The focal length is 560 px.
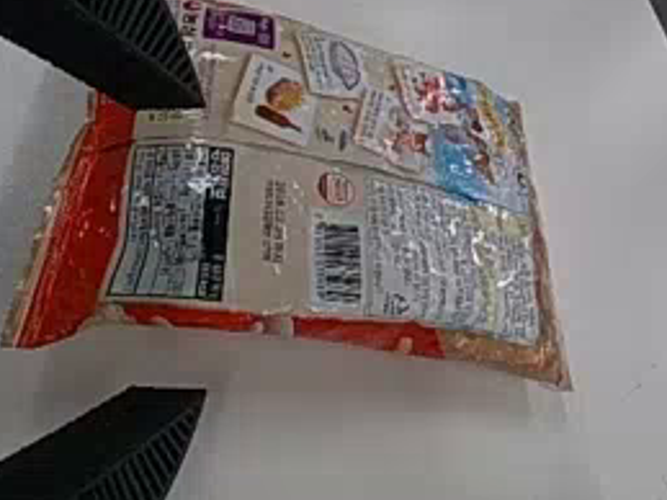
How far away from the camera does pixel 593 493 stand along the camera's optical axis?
9.95 inches

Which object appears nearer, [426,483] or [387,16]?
[426,483]

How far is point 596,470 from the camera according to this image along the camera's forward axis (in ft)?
0.852

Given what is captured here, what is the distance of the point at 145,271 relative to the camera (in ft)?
0.625

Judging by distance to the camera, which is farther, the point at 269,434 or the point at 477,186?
the point at 477,186

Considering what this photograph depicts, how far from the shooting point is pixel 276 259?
0.649 ft

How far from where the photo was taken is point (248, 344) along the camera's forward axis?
228mm

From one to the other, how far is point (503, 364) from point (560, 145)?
21.4 cm

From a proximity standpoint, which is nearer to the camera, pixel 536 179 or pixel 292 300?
pixel 292 300

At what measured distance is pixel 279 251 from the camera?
0.200 metres

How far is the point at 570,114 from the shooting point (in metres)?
0.411

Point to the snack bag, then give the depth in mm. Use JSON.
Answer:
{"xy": [292, 215], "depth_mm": 206}

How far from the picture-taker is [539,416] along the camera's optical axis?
26.2cm

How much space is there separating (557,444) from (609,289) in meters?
0.115

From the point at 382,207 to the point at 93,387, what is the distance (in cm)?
12.1

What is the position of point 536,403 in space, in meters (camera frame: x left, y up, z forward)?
(-0.100, -0.076, 0.266)

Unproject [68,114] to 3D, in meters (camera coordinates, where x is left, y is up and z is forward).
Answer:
(0.111, 0.057, 0.250)

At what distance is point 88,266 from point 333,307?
0.080m
